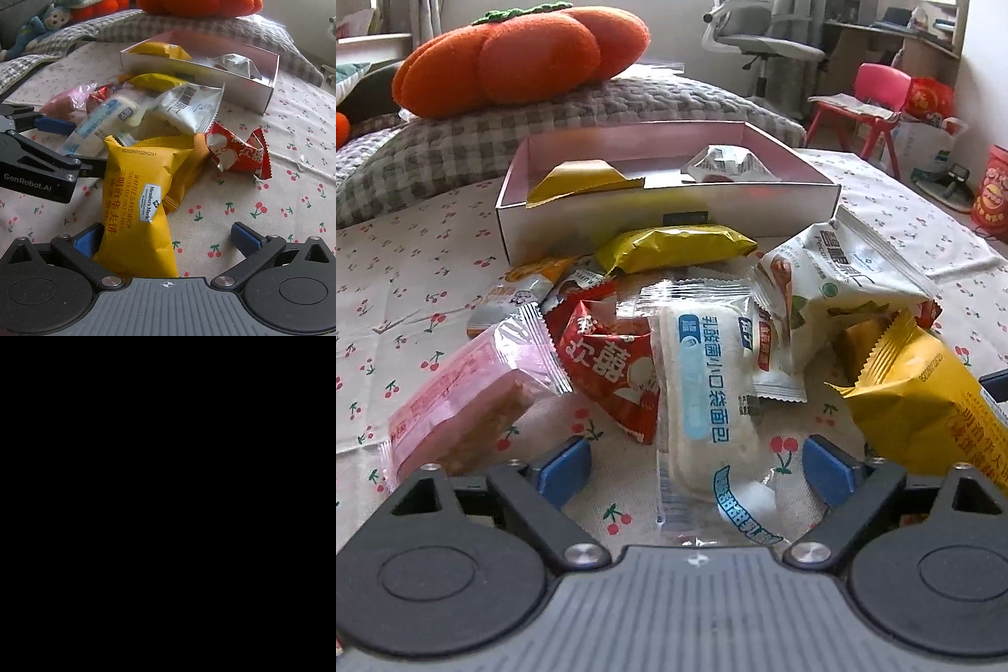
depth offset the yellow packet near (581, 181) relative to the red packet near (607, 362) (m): 0.07
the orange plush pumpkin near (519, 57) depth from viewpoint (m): 0.31
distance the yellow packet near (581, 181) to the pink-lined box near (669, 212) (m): 0.06
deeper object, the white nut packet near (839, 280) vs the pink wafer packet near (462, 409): white nut packet
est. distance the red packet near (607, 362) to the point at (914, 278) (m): 0.15
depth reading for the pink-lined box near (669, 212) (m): 0.25
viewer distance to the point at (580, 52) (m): 0.34
